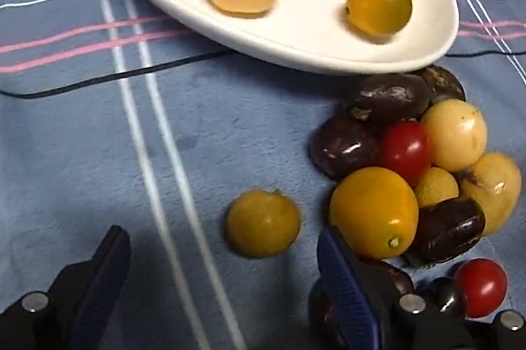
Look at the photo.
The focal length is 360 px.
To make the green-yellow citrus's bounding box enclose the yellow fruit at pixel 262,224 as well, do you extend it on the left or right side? Left
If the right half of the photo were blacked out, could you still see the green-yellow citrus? No
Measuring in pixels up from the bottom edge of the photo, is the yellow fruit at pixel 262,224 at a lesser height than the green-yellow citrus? Yes
